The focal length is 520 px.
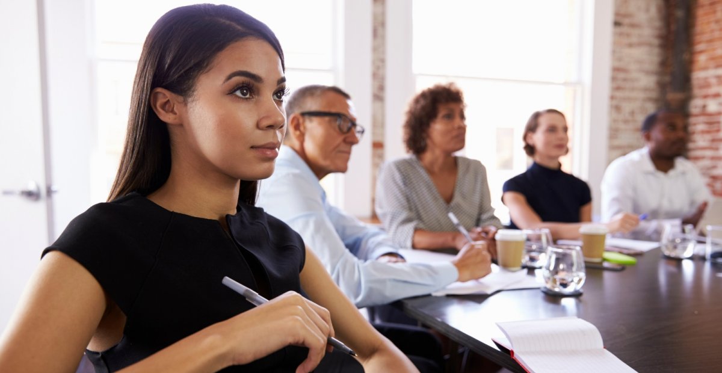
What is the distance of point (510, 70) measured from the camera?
464 centimetres

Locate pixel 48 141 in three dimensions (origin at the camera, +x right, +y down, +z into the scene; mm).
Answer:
(-1520, -218, 2520)

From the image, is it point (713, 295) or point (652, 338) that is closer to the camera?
point (652, 338)

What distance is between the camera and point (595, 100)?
4.88m

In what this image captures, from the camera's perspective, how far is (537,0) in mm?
4695

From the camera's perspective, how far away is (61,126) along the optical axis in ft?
11.2

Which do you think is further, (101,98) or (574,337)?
(101,98)

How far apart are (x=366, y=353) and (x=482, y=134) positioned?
360 centimetres

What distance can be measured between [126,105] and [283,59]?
3011 millimetres

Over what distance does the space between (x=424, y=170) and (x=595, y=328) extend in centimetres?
177

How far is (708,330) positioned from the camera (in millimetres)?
1220

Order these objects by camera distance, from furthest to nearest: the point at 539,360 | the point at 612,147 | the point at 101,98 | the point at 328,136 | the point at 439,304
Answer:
1. the point at 612,147
2. the point at 101,98
3. the point at 328,136
4. the point at 439,304
5. the point at 539,360

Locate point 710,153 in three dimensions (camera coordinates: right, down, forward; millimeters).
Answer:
(3273, -312, 4848)

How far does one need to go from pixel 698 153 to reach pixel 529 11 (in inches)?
84.9

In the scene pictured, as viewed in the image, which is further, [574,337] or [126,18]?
[126,18]

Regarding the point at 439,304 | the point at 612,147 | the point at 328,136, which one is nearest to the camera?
the point at 439,304

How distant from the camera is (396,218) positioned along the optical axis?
102 inches

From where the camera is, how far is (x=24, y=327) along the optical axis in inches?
27.8

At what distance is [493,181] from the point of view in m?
4.62

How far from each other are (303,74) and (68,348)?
3.46m

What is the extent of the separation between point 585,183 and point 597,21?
7.66 ft

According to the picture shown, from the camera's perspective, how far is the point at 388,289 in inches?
58.2

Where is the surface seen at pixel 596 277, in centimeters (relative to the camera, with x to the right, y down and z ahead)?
(80, 31, 176)
